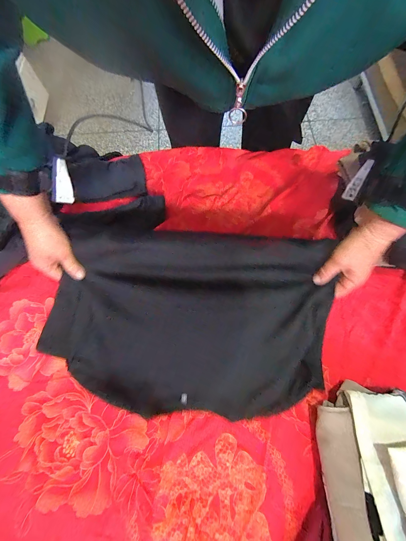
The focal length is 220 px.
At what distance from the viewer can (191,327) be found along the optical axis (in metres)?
0.414

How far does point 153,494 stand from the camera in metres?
0.352

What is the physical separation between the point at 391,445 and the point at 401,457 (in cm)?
1.4

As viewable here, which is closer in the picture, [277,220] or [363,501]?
[363,501]

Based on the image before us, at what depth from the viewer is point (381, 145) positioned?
1.531 feet

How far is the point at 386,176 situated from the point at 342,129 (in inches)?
61.29

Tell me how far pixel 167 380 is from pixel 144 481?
0.156 meters

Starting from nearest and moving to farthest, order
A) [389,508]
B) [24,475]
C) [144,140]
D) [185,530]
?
[389,508], [185,530], [24,475], [144,140]

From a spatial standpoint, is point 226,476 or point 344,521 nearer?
point 344,521

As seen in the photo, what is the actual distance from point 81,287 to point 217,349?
28.8cm

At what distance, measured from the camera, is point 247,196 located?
559 millimetres

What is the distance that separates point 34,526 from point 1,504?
65mm

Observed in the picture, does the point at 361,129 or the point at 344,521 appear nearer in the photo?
the point at 344,521

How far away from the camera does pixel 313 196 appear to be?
54.6cm

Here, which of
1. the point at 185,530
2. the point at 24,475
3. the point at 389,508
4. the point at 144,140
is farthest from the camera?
the point at 144,140

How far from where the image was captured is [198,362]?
0.400 metres

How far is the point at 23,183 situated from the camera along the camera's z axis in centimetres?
32.4

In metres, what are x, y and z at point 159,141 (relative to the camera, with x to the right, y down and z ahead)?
(-0.278, -0.825, 1.439)

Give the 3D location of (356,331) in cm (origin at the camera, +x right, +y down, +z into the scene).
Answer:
(29.9, 12.0, 43.9)

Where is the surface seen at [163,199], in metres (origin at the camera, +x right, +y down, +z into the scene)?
(-0.094, -0.166, 0.526)

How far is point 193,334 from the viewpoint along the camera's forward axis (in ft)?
1.351

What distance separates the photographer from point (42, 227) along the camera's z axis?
1.181ft

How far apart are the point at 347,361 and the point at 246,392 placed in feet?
0.663
